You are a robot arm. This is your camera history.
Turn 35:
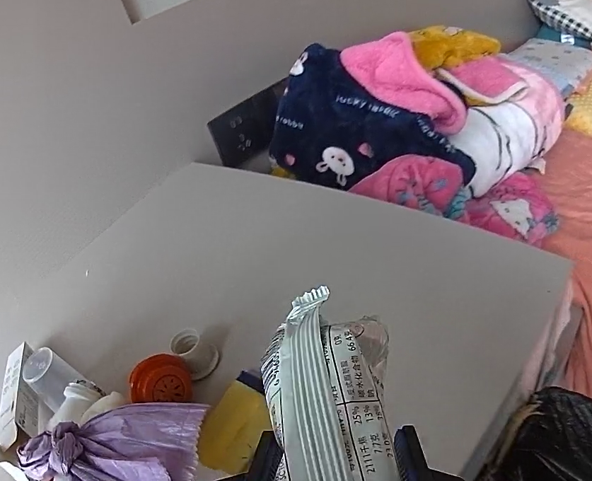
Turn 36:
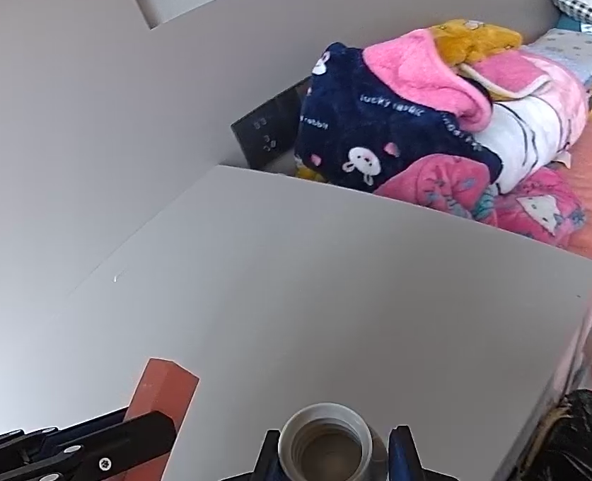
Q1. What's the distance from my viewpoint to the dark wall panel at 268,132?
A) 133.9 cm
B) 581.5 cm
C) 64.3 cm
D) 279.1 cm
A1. C)

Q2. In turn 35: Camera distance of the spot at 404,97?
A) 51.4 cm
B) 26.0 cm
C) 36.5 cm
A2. A)

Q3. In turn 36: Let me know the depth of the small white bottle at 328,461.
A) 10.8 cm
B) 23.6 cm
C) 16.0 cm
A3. A)

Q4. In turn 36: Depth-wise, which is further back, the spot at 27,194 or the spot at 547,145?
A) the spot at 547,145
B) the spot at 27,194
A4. A)

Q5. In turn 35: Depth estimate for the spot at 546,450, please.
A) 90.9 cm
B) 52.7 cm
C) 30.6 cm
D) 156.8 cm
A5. C)

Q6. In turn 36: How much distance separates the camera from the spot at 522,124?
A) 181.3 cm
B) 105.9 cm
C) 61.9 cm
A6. C)

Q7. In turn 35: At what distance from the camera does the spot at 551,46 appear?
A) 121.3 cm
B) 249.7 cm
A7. A)

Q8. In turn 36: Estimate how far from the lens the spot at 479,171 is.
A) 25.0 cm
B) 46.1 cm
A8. B)

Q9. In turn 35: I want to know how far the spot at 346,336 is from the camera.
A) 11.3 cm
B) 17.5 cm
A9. A)

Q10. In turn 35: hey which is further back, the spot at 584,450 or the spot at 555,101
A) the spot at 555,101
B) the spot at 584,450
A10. A)

